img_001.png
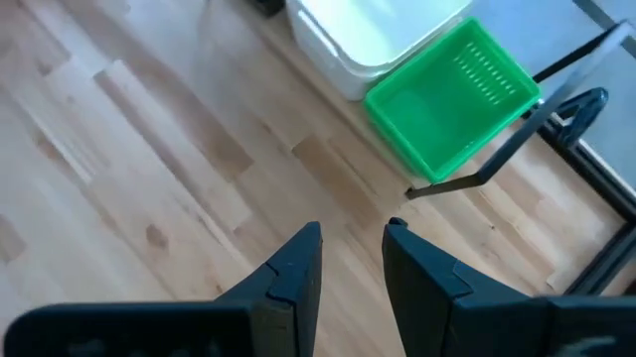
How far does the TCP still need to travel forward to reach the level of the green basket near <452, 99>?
304 millimeters
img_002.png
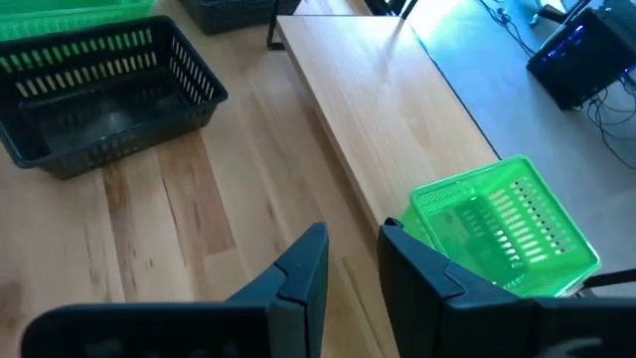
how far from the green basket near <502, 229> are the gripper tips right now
287 millimeters
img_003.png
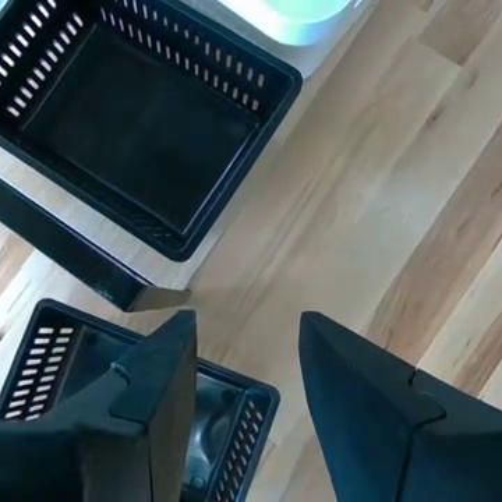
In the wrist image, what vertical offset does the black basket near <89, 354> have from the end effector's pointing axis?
down 120 millimeters
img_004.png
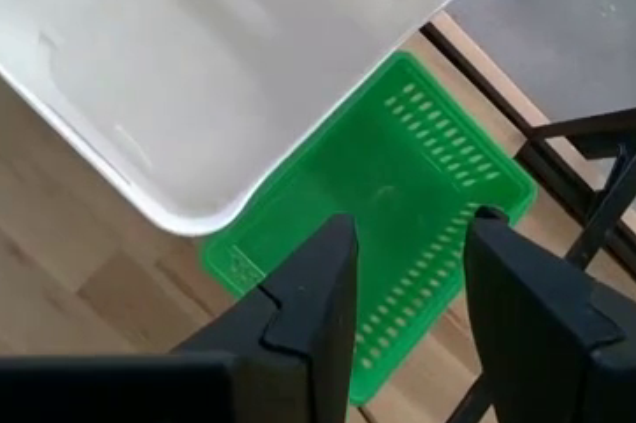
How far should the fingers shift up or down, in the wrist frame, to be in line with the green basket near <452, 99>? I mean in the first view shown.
up 9 millimeters
